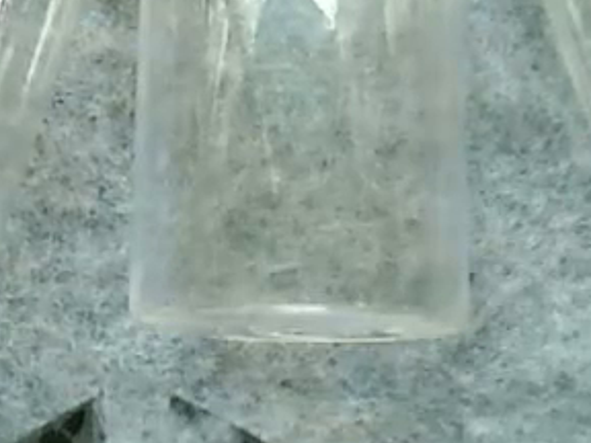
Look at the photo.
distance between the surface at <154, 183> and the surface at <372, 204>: 3.2 cm.
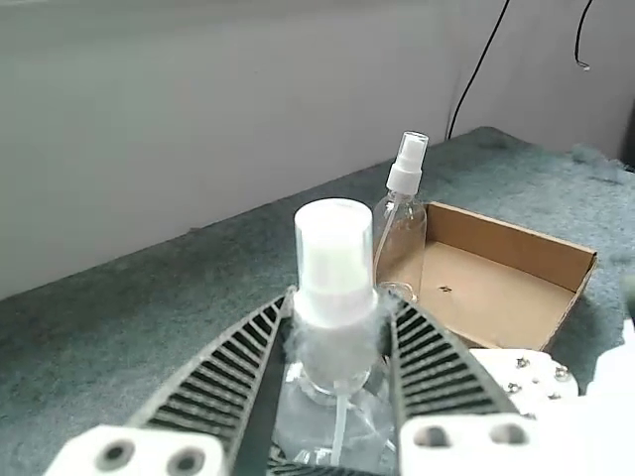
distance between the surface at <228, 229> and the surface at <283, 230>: 6.2 cm.
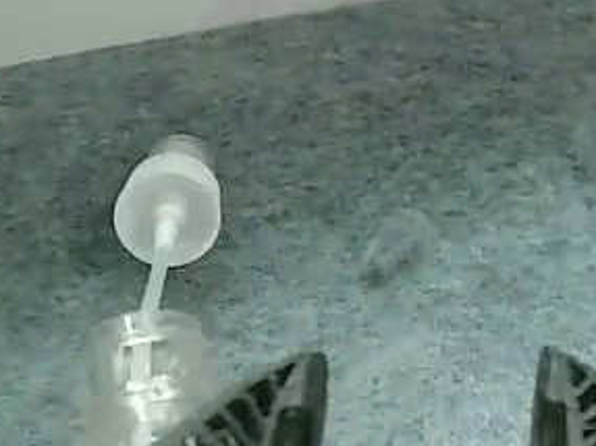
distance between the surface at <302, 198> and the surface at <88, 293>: 6.0 cm.
